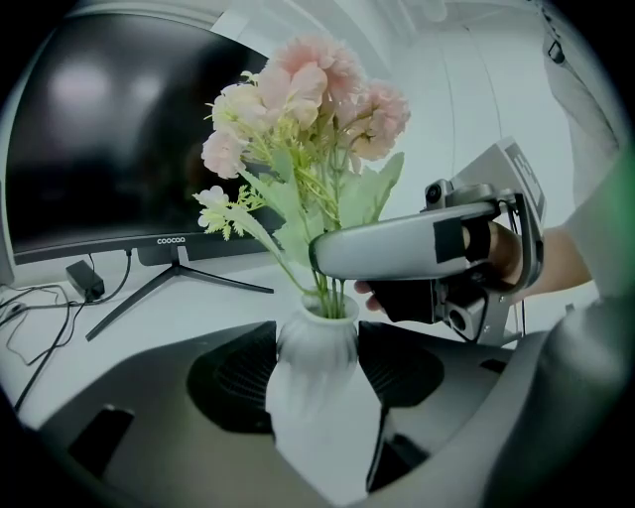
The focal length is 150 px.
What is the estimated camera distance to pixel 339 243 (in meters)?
0.068

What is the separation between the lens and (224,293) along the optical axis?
0.825 feet

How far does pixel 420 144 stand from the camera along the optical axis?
689 millimetres

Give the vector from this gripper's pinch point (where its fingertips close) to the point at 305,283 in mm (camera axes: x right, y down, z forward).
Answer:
(-38, 19, 239)

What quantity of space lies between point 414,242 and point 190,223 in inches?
11.31

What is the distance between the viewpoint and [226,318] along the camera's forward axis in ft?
0.647

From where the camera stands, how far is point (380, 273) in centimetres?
6.4

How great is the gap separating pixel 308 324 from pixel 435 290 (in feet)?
0.364

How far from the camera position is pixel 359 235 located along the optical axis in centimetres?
6.5

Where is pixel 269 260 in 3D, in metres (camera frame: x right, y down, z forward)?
(-0.146, 0.024, 0.438)

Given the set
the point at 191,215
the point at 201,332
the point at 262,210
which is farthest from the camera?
the point at 262,210

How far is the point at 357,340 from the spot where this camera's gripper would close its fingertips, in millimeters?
31

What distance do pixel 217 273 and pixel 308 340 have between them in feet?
1.085

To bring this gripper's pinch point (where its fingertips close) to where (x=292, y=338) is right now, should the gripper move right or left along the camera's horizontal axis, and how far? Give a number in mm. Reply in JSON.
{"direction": "left", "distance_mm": 22}

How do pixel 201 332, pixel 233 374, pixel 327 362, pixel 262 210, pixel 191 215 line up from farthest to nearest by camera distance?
pixel 262 210, pixel 191 215, pixel 201 332, pixel 327 362, pixel 233 374

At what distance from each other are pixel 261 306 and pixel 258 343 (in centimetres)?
19.7

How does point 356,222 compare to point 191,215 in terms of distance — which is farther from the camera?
point 191,215

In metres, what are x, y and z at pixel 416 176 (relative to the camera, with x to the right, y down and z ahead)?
(0.590, -0.460, 0.747)

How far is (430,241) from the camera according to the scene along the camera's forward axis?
5.6cm

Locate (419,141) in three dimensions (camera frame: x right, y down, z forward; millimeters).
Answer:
(620, -682, 687)

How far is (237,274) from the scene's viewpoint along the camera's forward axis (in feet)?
1.075

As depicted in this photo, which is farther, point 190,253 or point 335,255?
point 190,253

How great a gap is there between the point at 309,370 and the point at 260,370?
2.7 cm

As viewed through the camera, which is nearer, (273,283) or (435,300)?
(435,300)

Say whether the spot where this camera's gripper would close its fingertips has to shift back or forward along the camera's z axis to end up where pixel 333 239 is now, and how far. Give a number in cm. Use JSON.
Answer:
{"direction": "back", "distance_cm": 4.1}

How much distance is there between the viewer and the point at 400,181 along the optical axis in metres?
0.807

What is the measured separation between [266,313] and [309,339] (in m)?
0.187
